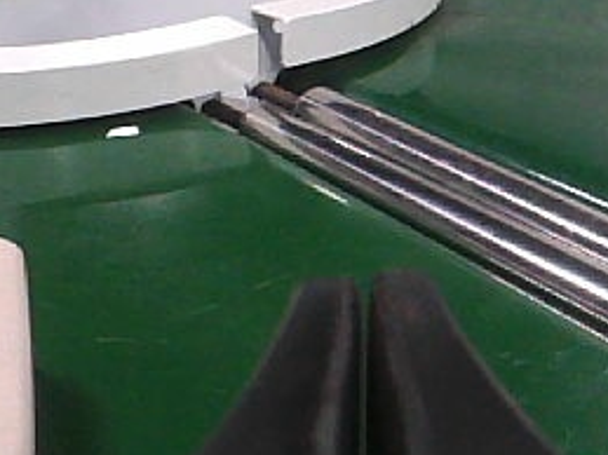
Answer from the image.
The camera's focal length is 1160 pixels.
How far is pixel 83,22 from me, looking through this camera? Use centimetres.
115.9 cm

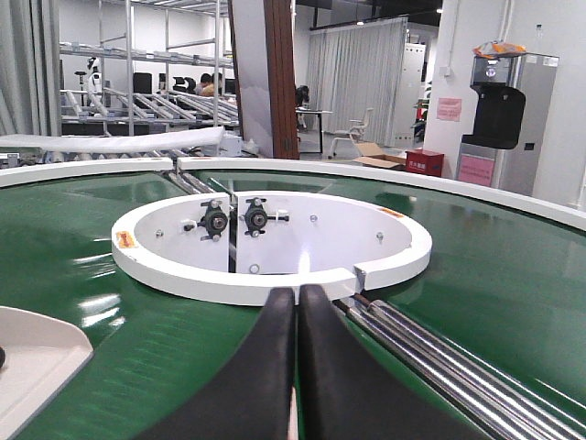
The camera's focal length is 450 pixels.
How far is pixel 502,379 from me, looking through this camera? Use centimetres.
54.4 cm

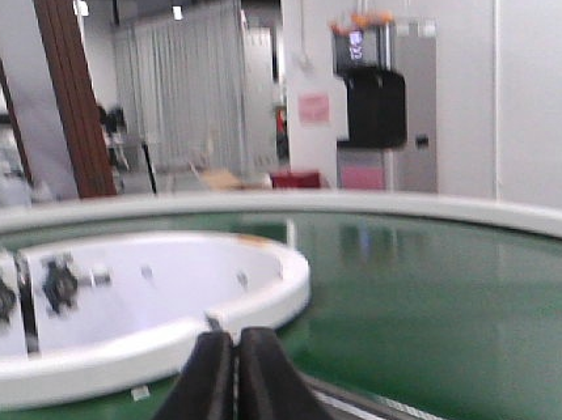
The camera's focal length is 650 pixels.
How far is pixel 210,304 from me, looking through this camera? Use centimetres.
112.8 cm

